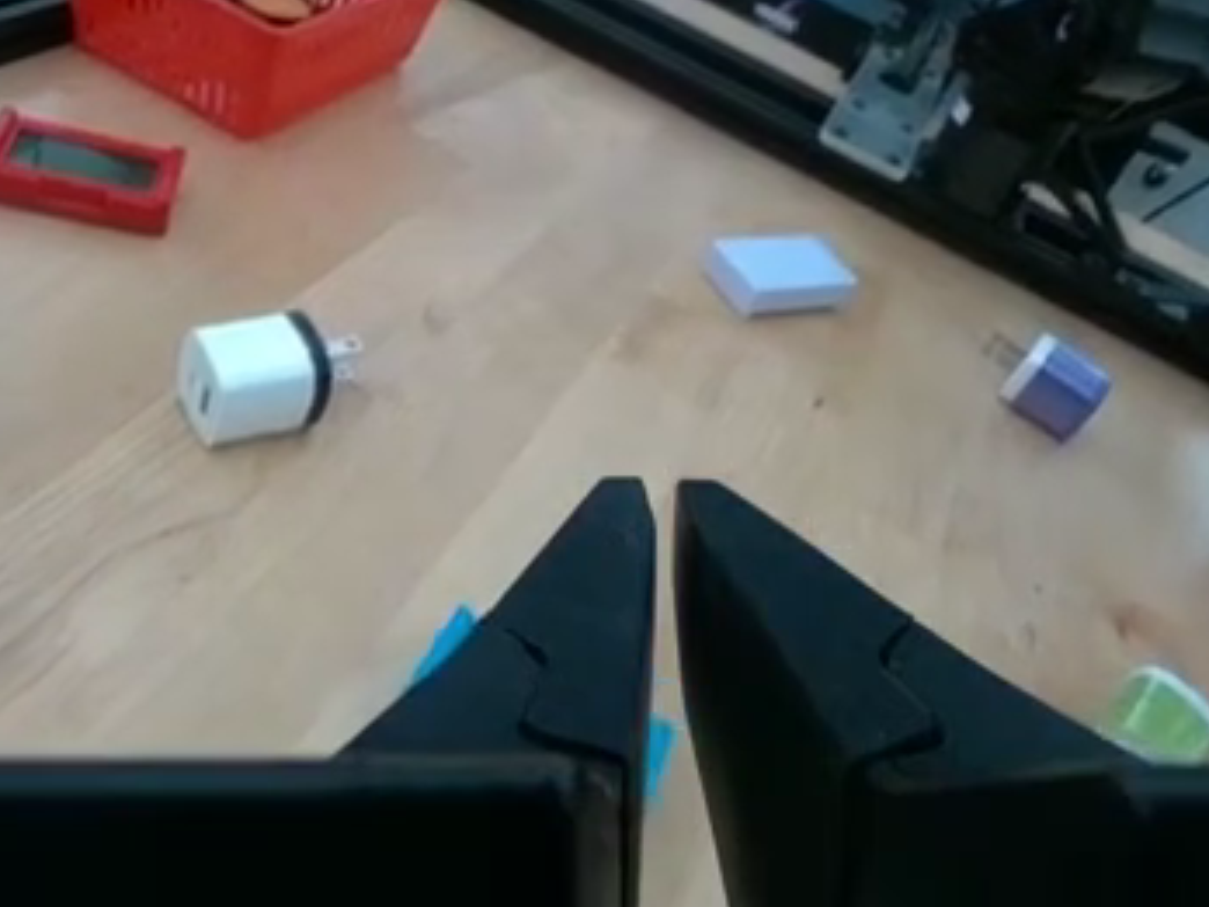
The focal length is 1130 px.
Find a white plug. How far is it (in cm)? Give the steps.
Location: (258, 373)
Edge pixels: (258, 318), (279, 434)
Size in pixels = √((279 - 258)² + (434 - 318)²) = 118 px
Physical size ≈ 3.3 cm
Depth = focal length × physical size / size in pixels = 1130 × 3.3 / 118 = 31.6 cm
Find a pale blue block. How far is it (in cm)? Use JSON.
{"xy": [786, 276], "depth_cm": 47.3}
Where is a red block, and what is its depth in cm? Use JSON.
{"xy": [85, 165], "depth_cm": 37.9}
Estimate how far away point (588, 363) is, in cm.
40.6
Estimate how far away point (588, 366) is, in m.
0.404
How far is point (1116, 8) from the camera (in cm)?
50.4
